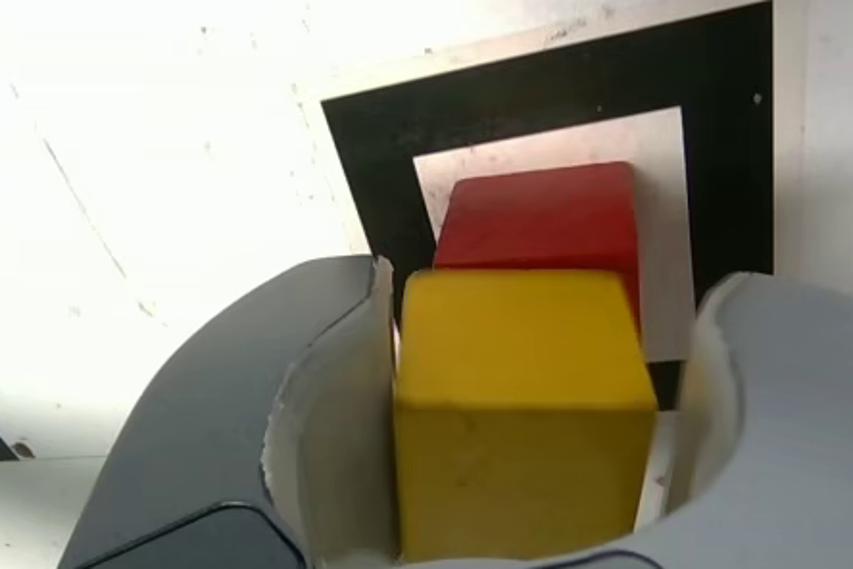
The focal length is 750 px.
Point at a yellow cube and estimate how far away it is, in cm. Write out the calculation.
Position in the image: (527, 408)
Edge pixels: (396, 415), (654, 415)
Span in the image = 654 - 396 = 258 px
Physical span ≈ 3.8 cm
Depth = focal length × physical span / span in the image = 750 × 3.8 / 258 = 11.0 cm
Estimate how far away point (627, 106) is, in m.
0.164
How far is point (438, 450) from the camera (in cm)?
11.8
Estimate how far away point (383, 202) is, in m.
0.191
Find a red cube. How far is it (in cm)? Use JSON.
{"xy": [548, 218], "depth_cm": 15.7}
